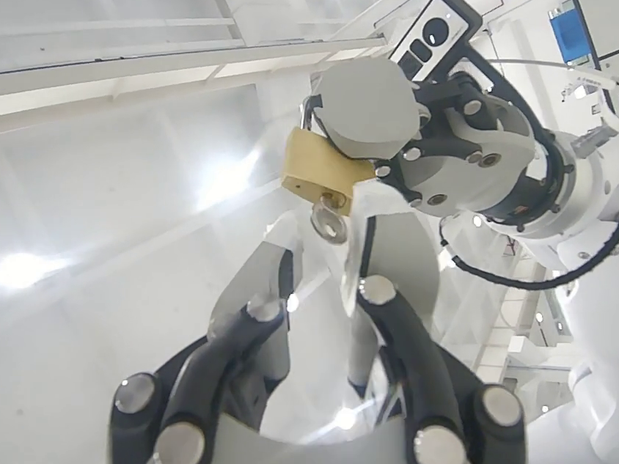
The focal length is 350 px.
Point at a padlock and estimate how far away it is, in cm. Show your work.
Location: (323, 173)
Edges: (307, 200), (335, 148)
Apparent size = sqrt((335 - 307)**2 + (200 - 148)**2) = 59 px
True size ~ 2.7 cm
Depth = focal length * true size / apparent size = 350 * 2.7 / 59 = 16.0 cm
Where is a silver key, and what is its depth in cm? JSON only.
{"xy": [330, 226], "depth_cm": 14.8}
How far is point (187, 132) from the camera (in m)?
3.328
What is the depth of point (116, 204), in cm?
279.1
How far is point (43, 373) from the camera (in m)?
2.228
